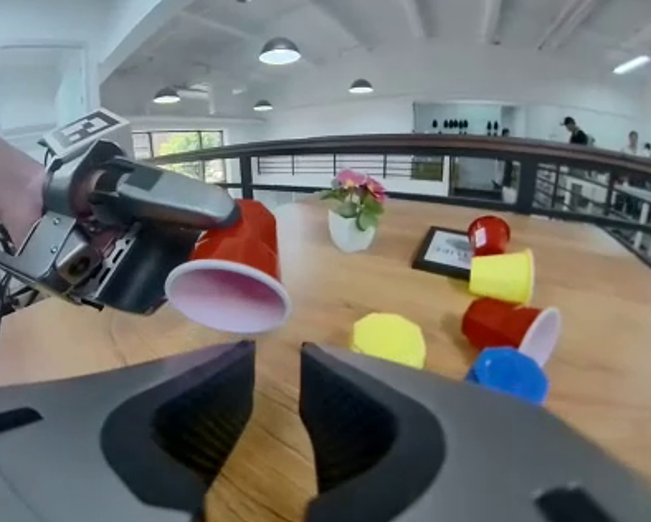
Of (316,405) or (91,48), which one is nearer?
(316,405)

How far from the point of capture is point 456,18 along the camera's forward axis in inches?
120.79

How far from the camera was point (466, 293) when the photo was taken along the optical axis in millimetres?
343

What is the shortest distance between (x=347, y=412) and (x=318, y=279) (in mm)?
296

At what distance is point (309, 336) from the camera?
0.885ft

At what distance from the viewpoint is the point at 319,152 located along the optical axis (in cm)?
101.9

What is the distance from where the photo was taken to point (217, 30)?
271.2cm

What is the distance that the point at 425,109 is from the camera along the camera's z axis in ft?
16.835

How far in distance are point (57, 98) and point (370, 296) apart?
346.8cm

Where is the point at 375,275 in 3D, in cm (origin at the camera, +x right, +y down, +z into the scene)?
(7.8, 2.2, 39.2)

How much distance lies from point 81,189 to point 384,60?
621.6 centimetres

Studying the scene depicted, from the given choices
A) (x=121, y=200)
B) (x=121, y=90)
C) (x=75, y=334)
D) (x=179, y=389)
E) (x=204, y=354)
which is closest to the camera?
(x=179, y=389)

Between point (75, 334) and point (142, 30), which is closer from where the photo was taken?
point (75, 334)

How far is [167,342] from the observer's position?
0.236m

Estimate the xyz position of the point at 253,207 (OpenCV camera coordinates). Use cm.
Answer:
(-4.9, -3.7, 16.3)

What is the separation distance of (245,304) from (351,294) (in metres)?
0.208

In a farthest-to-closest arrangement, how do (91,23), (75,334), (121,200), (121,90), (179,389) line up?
1. (121,90)
2. (91,23)
3. (75,334)
4. (121,200)
5. (179,389)

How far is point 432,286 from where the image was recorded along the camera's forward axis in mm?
360

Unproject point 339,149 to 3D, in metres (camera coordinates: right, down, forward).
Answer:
(0.069, -0.455, 0.972)

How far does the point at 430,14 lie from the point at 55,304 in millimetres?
5572

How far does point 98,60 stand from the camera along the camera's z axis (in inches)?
54.47

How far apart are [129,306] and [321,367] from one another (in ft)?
0.516

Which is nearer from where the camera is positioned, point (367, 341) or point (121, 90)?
point (367, 341)
